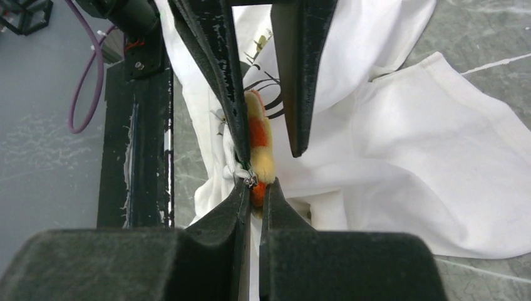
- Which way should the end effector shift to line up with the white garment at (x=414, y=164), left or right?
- Right
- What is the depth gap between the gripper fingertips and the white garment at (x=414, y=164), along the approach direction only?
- About 0.074 m
